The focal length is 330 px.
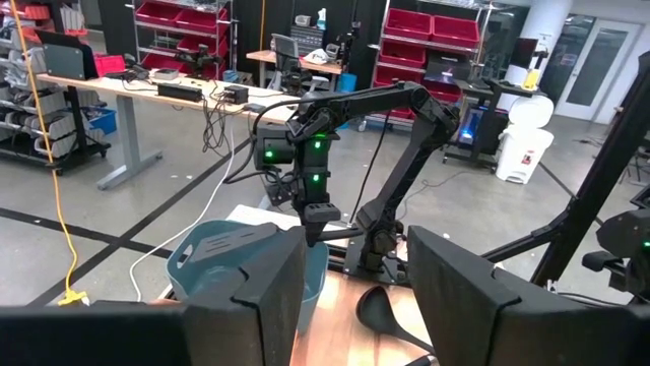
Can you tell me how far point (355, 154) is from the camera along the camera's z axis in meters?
3.903

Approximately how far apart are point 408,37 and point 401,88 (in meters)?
4.020

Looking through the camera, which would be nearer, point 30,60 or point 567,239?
point 567,239

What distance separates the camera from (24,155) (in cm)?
250.8

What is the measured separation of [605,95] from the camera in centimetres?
501.0

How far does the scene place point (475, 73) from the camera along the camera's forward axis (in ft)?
12.683

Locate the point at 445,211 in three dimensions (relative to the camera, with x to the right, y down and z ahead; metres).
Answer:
(1.045, 0.229, 2.916)

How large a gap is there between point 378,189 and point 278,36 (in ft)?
6.365

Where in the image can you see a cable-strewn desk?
(153, 97)

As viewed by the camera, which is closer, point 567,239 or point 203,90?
point 567,239

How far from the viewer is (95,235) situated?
2.038 meters

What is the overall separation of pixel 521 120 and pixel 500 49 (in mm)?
1036

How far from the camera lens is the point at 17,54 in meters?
2.159

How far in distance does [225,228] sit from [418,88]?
476 mm

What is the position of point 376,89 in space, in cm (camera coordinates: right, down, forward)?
(8.7, -17.1, 58.6)

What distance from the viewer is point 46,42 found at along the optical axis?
2070mm

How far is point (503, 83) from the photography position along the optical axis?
353.9 cm

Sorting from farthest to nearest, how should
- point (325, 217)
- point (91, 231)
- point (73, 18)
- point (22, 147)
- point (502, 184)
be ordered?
point (502, 184)
point (22, 147)
point (73, 18)
point (91, 231)
point (325, 217)
